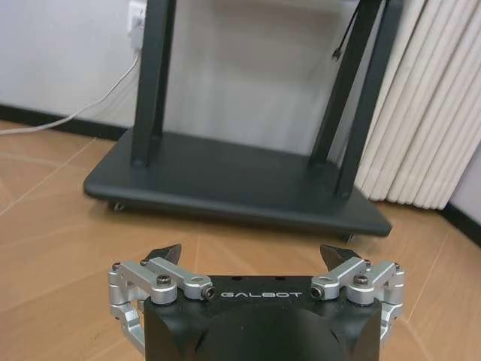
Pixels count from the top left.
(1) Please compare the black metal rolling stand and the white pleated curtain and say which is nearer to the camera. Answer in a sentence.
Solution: Of the white pleated curtain and the black metal rolling stand, the one nearer the lens is the black metal rolling stand.
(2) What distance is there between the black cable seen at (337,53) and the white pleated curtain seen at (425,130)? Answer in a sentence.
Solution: The Euclidean distance from the black cable seen at (337,53) to the white pleated curtain seen at (425,130) measures 37.8 centimetres.
